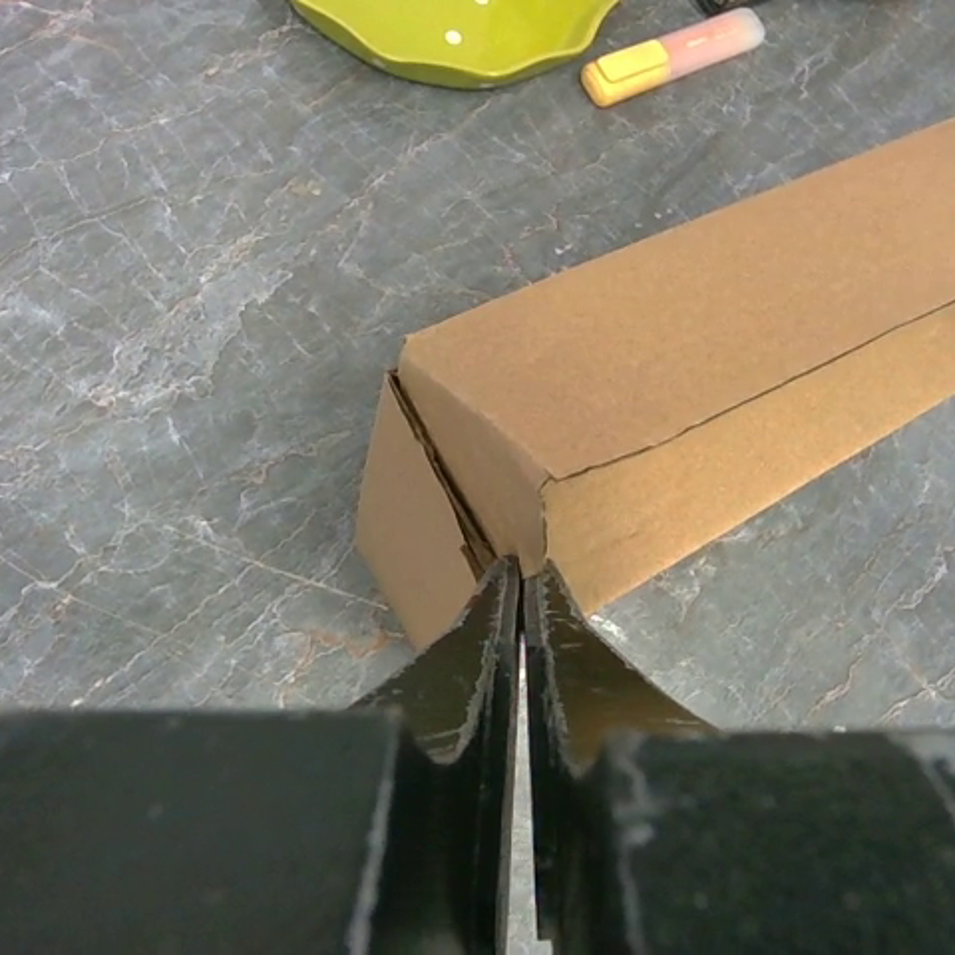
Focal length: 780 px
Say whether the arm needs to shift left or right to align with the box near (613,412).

Right

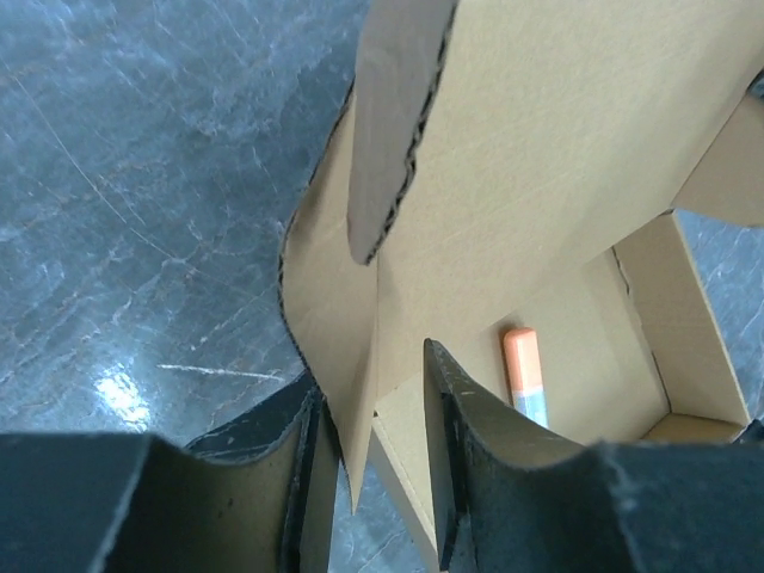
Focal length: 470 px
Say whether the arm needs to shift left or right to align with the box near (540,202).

Right

